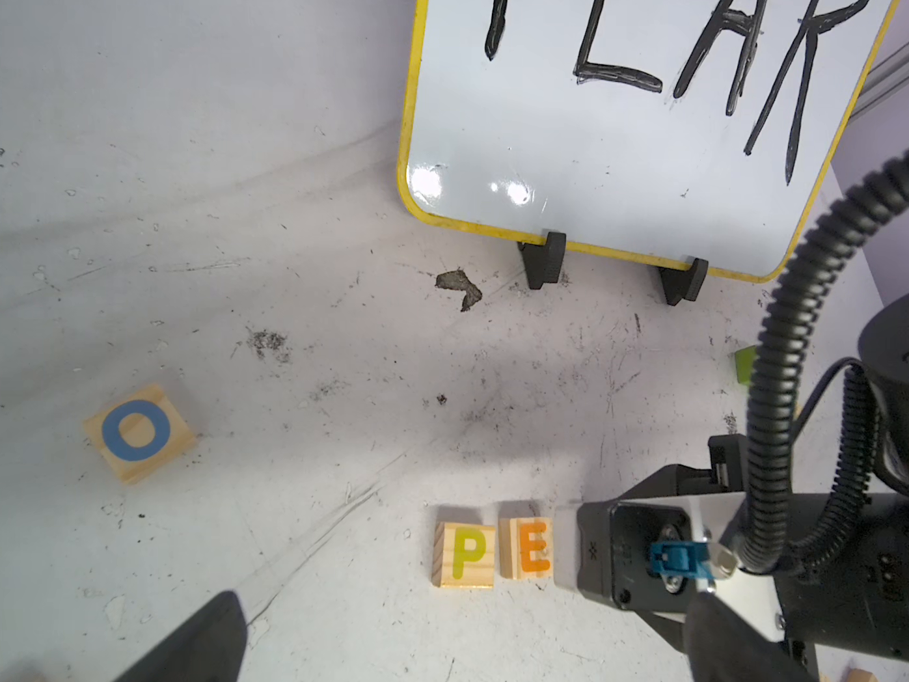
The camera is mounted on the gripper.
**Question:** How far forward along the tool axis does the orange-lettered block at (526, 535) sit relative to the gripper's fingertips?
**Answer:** Approximately 11.8 cm.

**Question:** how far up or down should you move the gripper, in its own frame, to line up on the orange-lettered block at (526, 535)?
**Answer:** It's 10.1 cm down.

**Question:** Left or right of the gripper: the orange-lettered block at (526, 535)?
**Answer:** Right, I think.

